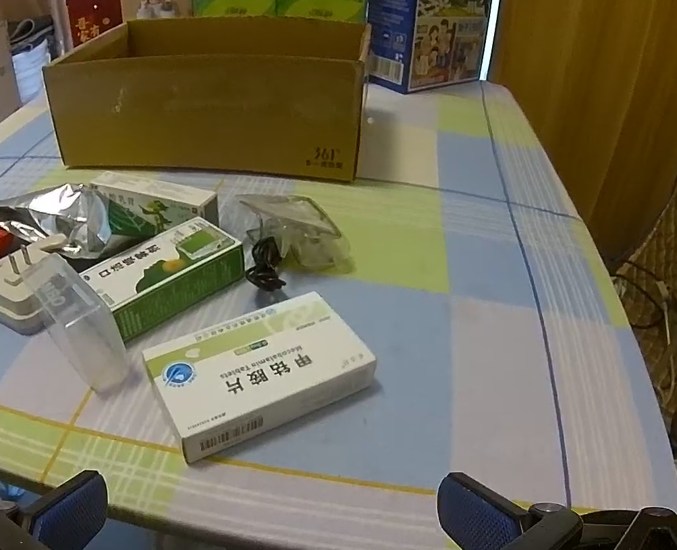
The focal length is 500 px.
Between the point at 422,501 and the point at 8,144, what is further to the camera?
the point at 8,144

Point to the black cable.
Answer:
[266, 266]

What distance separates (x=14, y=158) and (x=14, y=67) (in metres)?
1.141

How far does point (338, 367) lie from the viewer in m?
0.311

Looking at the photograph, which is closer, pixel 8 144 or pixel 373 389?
pixel 373 389

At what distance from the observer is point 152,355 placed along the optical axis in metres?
0.304

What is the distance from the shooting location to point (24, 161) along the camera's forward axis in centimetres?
55.5

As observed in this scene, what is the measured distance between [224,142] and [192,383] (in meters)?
0.312

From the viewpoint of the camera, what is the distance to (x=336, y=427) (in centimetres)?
30.0

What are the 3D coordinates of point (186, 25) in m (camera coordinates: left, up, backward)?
(0.196, 0.355, -0.622)

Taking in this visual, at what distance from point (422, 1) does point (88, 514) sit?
2.636 ft

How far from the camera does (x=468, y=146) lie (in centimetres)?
65.8

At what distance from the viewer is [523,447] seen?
0.304 metres

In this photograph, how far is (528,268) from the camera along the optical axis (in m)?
0.456

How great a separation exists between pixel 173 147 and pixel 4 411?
0.343 meters

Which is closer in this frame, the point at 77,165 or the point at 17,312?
the point at 17,312

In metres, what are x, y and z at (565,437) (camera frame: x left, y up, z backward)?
(-0.160, -0.105, -0.313)

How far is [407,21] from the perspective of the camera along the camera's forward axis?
27.75 inches
